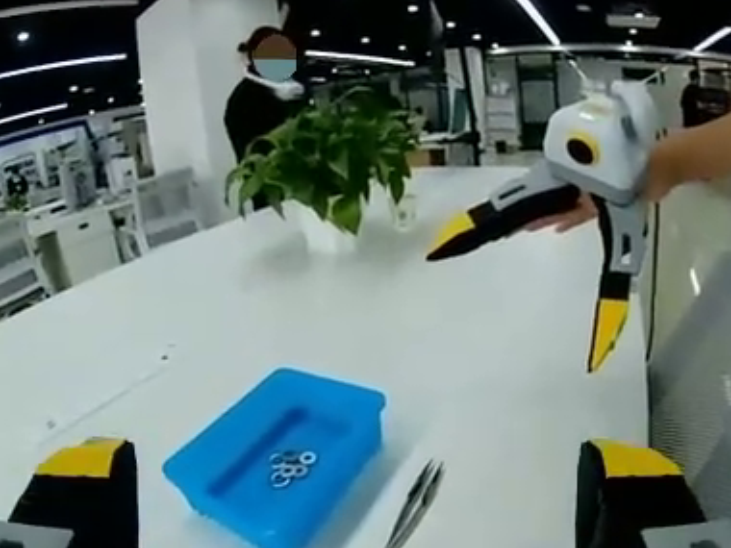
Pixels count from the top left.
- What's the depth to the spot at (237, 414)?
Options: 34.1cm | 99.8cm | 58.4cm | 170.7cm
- 34.1cm
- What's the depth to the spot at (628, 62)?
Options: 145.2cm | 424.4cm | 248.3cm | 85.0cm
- 424.4cm
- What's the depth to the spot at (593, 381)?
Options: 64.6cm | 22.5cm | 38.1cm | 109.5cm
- 38.1cm
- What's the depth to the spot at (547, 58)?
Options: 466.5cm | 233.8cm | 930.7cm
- 466.5cm
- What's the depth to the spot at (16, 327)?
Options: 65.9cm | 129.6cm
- 65.9cm
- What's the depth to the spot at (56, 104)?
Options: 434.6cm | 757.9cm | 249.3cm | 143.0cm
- 434.6cm
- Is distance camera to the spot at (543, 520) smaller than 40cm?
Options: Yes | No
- Yes
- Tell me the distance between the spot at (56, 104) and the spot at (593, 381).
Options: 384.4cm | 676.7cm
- 676.7cm
